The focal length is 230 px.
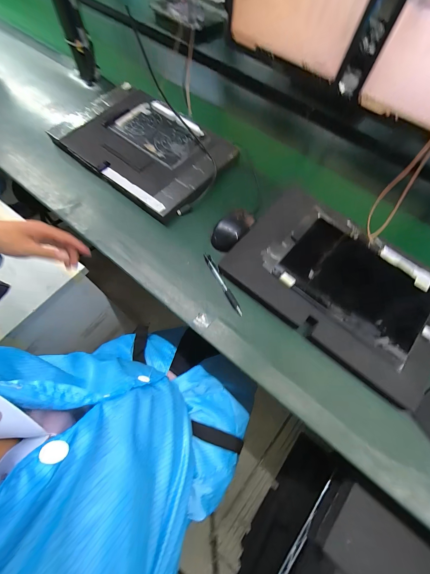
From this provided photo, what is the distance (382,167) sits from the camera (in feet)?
2.19

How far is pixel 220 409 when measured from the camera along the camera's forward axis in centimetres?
48.6

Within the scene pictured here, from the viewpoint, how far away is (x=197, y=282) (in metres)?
0.44

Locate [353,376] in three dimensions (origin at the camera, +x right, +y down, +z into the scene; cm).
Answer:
(23.9, 15.6, 38.3)

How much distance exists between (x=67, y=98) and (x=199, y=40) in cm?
48.0

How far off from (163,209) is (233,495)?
93.8cm

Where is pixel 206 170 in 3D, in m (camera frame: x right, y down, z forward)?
(-0.016, -0.254, 0.510)

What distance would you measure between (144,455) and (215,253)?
0.34 m

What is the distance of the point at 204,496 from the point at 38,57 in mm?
1202

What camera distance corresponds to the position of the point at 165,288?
16.84 inches

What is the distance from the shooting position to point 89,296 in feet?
2.17

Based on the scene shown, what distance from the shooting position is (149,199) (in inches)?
18.51

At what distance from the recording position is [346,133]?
66.0 cm

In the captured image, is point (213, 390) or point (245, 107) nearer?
point (213, 390)

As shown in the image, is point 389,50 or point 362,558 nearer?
point 362,558

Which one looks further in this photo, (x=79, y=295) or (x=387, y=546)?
(x=79, y=295)

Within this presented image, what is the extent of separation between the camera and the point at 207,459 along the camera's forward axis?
0.42m

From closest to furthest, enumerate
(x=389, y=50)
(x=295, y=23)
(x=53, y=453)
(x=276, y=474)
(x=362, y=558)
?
(x=53, y=453), (x=362, y=558), (x=389, y=50), (x=295, y=23), (x=276, y=474)

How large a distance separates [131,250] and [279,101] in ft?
2.40

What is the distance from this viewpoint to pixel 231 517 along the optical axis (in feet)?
2.35

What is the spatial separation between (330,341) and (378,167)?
23.67 inches

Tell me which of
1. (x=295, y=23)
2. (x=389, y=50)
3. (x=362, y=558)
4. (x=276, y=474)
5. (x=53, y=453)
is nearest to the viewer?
(x=53, y=453)

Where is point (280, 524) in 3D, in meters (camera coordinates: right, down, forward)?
(0.199, 0.720, 0.660)
